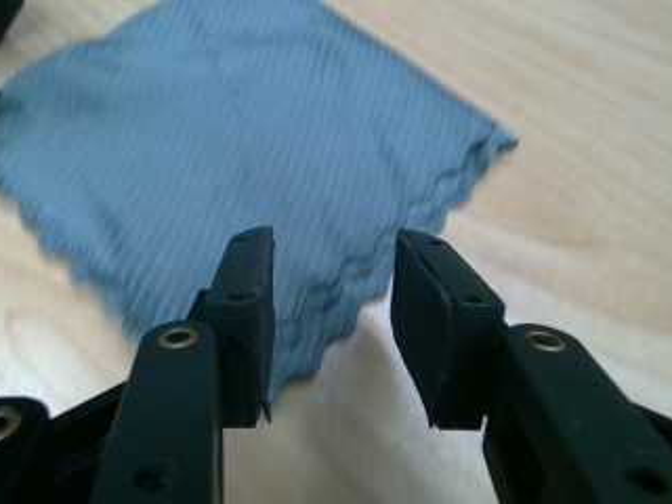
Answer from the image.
Q: Depth reading at the point at (435, 263) in m? Digits only.
A: 0.083
Q: In the actual world, the point at (49, 154) is how far from the point at (435, 263) in m? Digits only.
A: 0.121
Q: What's the z-distance of the point at (582, 334) from the camera in m? Digits only.
A: 0.126
Q: Along the viewing direction, how far away is the point at (5, 200) in m? Digits only.
A: 0.125
Q: I'd like to know the distance between the point at (614, 49) and the point at (347, 141). Report lengths in m. Digits only.
A: 0.115
Q: Camera-wise, the point at (49, 154) or the point at (421, 263), which is closer?
A: point at (421, 263)
Q: What's the distance from my viewpoint to the point at (347, 141) in m? Digits only.
A: 0.147
Q: I'm checking: the point at (614, 49) further than 0.24 meters from the camera? Write 1 for yes and 0 for no.
A: 0
